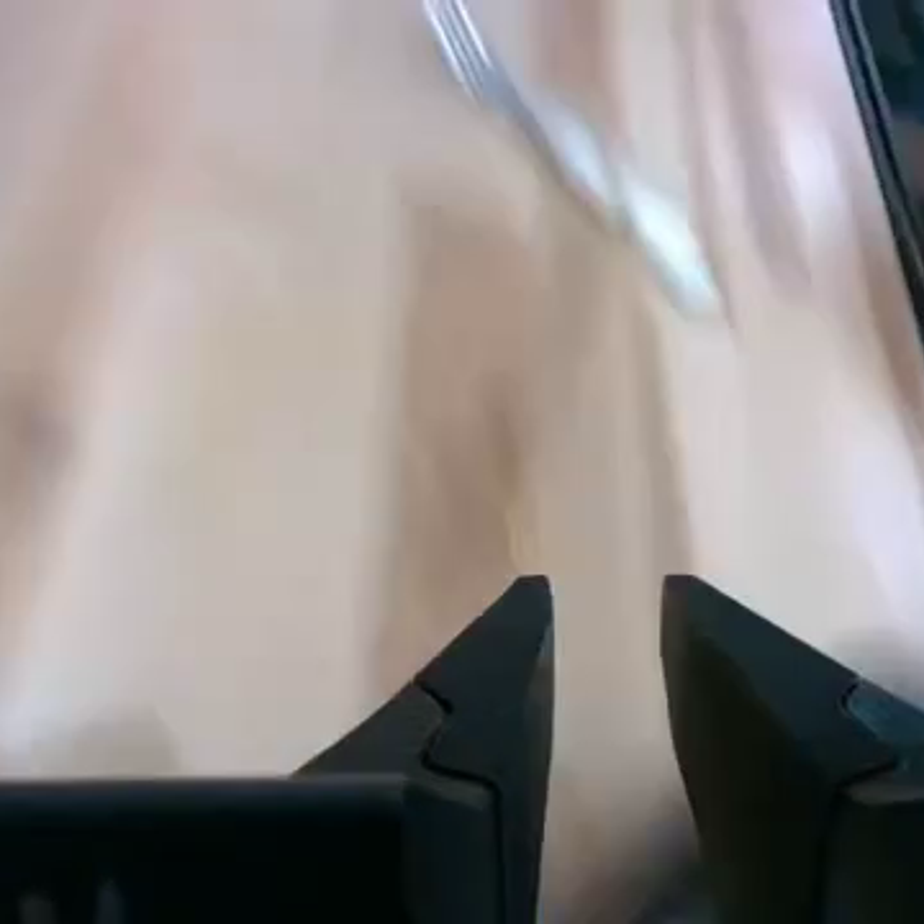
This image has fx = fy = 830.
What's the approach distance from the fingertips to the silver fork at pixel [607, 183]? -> Approx. 0.260 m
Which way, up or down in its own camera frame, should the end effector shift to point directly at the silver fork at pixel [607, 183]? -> Up
